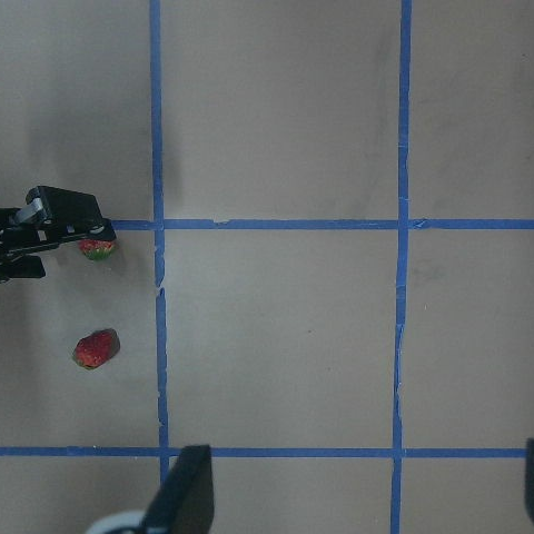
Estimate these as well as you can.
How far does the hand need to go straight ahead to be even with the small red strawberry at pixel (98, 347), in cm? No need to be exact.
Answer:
34 centimeters
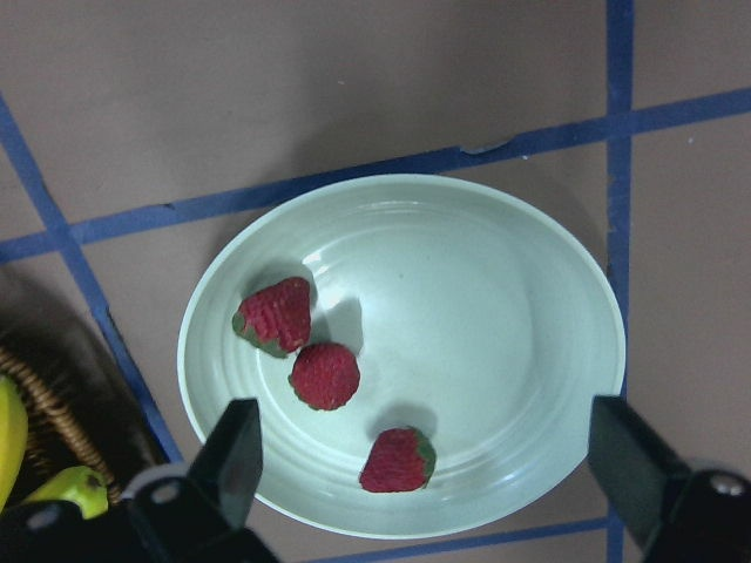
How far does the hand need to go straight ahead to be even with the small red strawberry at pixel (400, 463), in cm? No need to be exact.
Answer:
9 centimeters
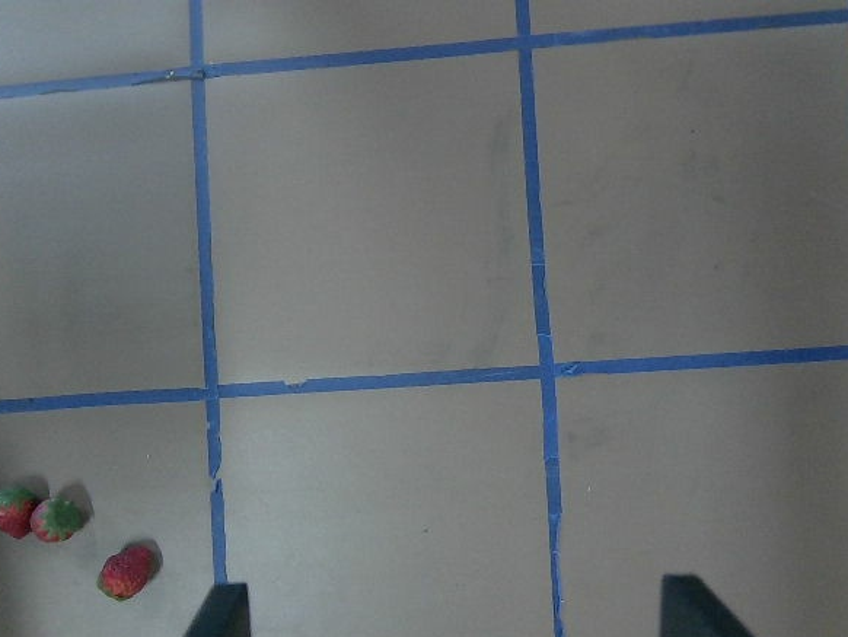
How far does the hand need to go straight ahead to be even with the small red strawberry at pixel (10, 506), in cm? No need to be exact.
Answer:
31 centimeters
